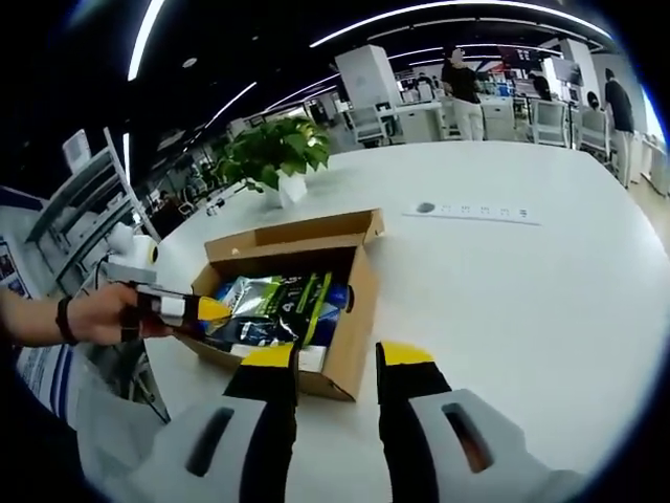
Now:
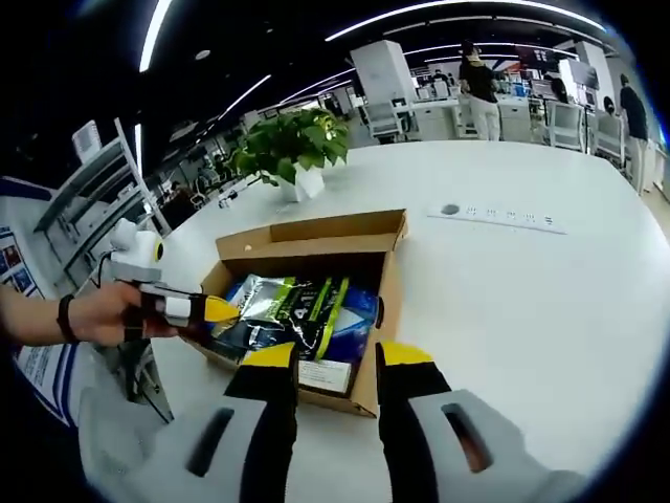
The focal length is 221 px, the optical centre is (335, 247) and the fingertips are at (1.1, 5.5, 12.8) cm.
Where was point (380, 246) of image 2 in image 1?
[353, 243]
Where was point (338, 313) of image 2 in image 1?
[321, 305]
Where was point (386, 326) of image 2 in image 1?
[358, 313]
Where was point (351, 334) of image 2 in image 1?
[325, 321]
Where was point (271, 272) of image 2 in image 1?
[257, 272]
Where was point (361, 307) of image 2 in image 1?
[337, 298]
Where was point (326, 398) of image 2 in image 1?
[305, 380]
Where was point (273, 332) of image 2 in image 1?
[263, 326]
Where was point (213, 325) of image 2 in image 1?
[206, 324]
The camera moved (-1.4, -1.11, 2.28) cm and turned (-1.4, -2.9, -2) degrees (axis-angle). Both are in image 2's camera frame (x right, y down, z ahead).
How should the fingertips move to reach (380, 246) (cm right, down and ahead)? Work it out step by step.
Same point in image 1: (353, 243)
Lens distortion: small
Without the rotation = (353, 243) rotated by (1.4, 2.9, 2) degrees = (365, 238)
Shift in x = 365 − 380 = -15 px
Pixels from centre = 365 − 335 = 30 px
Depth = (focal length × move right − pixels from centre × move ahead) ÷ shift = (221 × (-1.4) − 30 × 2.28) ÷ (-15) = (-309.4 − 68.4) ÷ (-15) = -377.8 ÷ (-15) = 25.2 cm
Right of the camera = (x − centre x) × depth ÷ focal length = (380 − 335) × 25.2 ÷ 221 = 5.1 cm
Down from the camera = (y − centre y) × depth ÷ focal length = (246 − 247) × 25.2 ÷ 221 = -0.1 cm
Offset = (right, down, depth) − fingertips = (5.1, -0.1, 25.2) − (1.1, 5.5, 12.8) = (4.0, -5.6, 12.4) cm
If I closed now, would that point be between the fingertips? no
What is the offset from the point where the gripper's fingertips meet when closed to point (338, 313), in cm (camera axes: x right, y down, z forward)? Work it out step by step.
Same point in image 1: (321, 305)
Lens distortion: too large to triangulate
Estimated depth ≈ 21.6 cm
Right of the camera ≈ 0.3 cm
Down from the camera ≈ 6.7 cm
Offset = (right, down, depth) − fingertips = (0.3, 6.7, 21.6) − (1.1, 5.5, 12.8) = (-0.8, 1.2, 8.8) cm
If I closed now, would that point be between the fingertips? no
